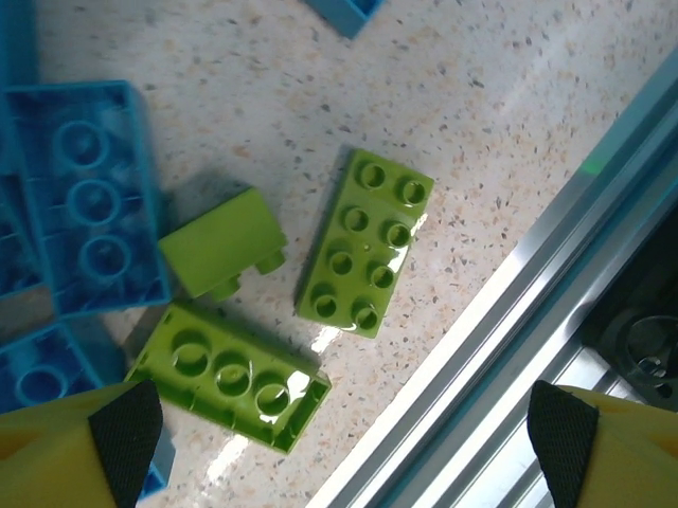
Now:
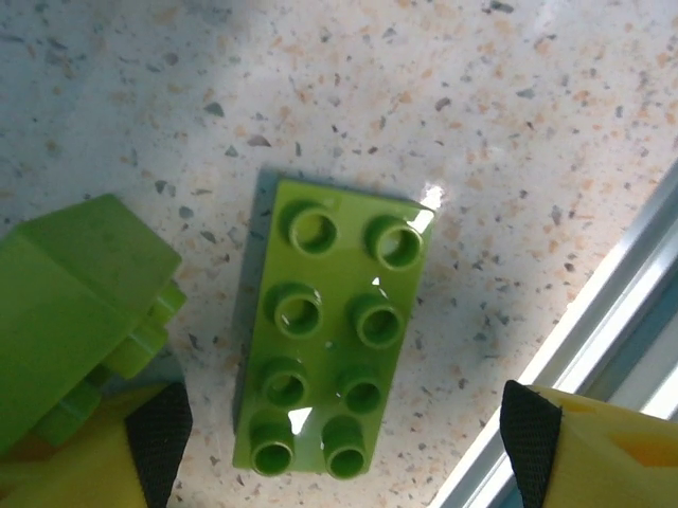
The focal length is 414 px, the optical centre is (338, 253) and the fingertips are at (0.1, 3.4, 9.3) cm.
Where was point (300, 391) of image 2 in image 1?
[350, 266]
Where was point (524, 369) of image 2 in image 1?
[473, 298]
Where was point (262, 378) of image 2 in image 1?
[328, 257]
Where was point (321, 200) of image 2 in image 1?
[377, 161]
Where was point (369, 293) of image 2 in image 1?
[394, 218]
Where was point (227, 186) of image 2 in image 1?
[322, 150]
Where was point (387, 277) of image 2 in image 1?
[405, 211]
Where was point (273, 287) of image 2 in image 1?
[343, 206]
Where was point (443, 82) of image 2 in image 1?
[444, 116]
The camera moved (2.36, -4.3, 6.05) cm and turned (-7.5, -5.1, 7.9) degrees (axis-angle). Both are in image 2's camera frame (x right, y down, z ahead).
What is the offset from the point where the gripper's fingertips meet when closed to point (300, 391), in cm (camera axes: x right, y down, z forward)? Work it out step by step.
Match in image 1: (350, 266)
Lens distortion: small
With the camera's turn undone = (350, 266) rotated by (7.5, 5.1, -7.9) degrees = (385, 207)
Disparity in y = 207 - 391 = -184 px
Pixels from centre = 207 - 253 = -46 px
Depth = (focal length * move down - pixels from centre * move ahead) / disparity = (414 * (-4.3) - (-46) * 6.05) / (-184) = (-1780.2 - (-278.3)) / (-184) = -1501.9 / (-184) = 8.2 cm
Right of the camera = (x - centre x) * depth / focal length = (300 - 338) * 8.2 / 414 = -0.8 cm
Down from the camera = (y - centre y) * depth / focal length = (391 - 253) * 8.2 / 414 = 2.7 cm
Offset = (right, down, depth) - fingertips = (-0.8, 2.7, 8.2) - (0.1, 3.4, 9.3) = (-0.9, -0.7, -1.1) cm
Would the fingertips close on that exact spot? maybe
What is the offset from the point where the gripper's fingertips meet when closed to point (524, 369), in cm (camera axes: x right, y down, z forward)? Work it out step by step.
Match in image 1: (473, 298)
Lens distortion: small
With the camera's turn undone = (473, 298) rotated by (7.5, 5.1, -7.9) degrees = (516, 222)
Disparity in y = 222 - 369 = -147 px
Pixels from centre = 222 - 253 = -31 px
Depth = (focal length * move down - pixels from centre * move ahead) / disparity = (414 * (-4.3) - (-31) * 6.05) / (-147) = (-1780.2 - (-187.55)) / (-147) = -1592.65 / (-147) = 10.8 cm
Right of the camera = (x - centre x) * depth / focal length = (524 - 338) * 10.8 / 414 = 4.9 cm
Down from the camera = (y - centre y) * depth / focal length = (369 - 253) * 10.8 / 414 = 3.0 cm
Offset = (right, down, depth) - fingertips = (4.9, 3.0, 10.8) - (0.1, 3.4, 9.3) = (4.8, -0.4, 1.5) cm
Would the fingertips close on that exact spot? no
